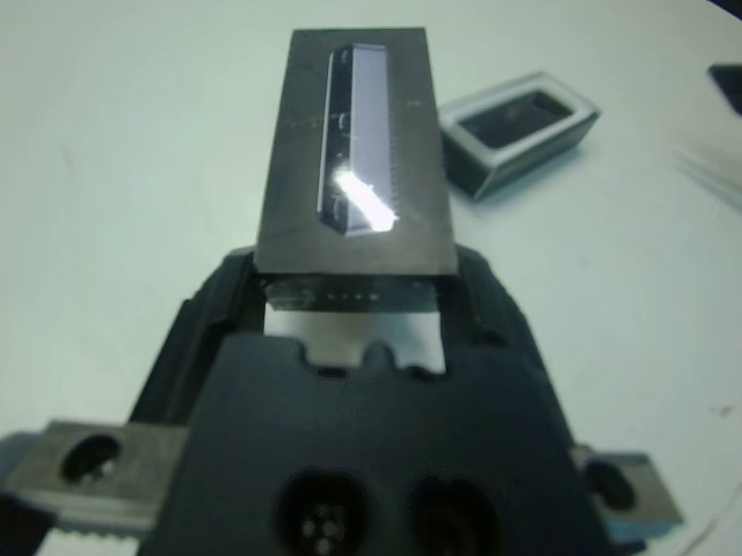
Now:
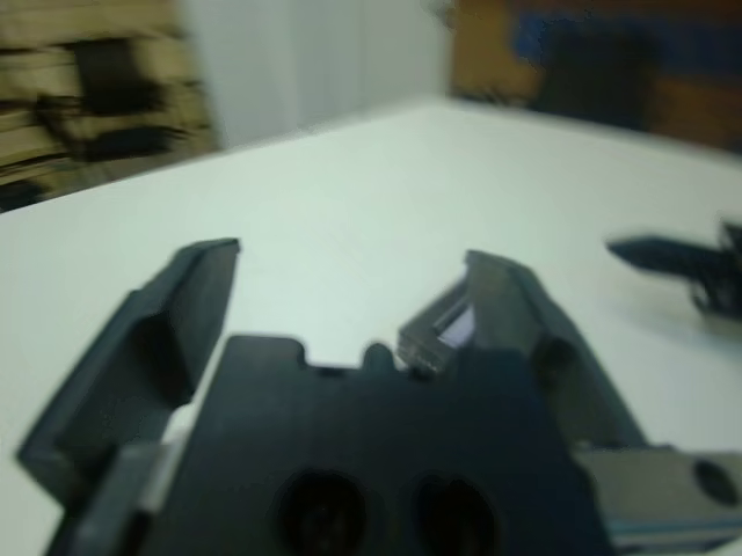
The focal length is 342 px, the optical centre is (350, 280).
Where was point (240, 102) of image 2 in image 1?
out of view
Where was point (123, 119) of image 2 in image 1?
out of view
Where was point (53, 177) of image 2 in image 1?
out of view
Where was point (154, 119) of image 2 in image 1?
out of view
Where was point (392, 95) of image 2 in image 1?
out of view
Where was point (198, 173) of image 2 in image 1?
out of view
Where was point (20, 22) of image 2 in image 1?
out of view
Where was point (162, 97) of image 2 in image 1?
out of view
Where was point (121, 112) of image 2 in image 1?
out of view
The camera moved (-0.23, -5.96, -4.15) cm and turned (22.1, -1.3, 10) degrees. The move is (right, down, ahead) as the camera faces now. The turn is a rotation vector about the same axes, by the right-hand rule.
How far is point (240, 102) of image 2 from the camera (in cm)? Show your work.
In image 1: out of view, so can't triangulate
Estimated depth ≈ 254.5 cm
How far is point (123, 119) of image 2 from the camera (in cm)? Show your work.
In image 1: out of view, so can't triangulate
Estimated depth ≈ 209.8 cm
